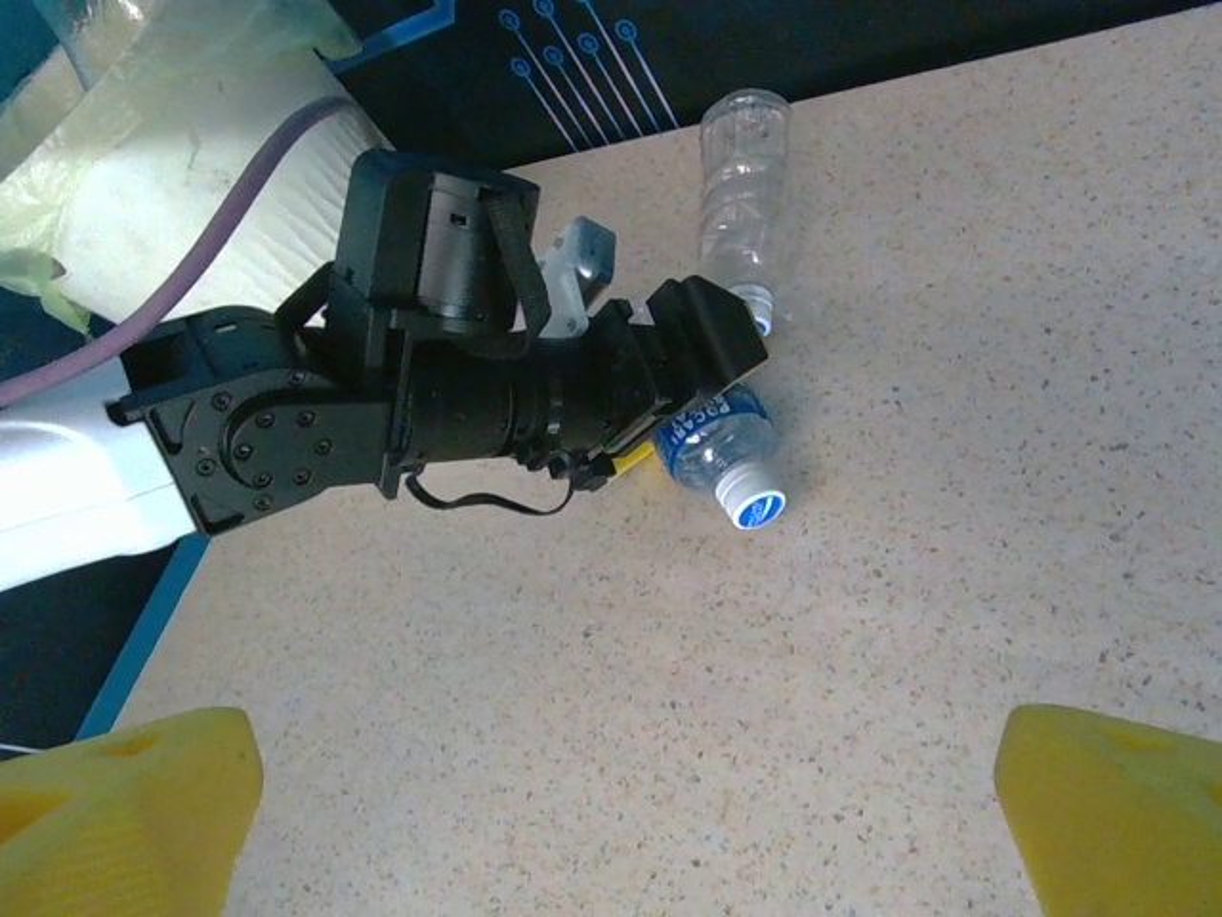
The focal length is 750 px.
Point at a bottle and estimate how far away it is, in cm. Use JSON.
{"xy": [715, 447], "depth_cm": 38.4}
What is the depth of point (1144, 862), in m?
0.068
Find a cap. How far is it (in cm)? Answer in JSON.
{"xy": [749, 495], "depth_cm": 37.1}
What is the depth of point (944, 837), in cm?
30.1
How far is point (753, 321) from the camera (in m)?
0.379
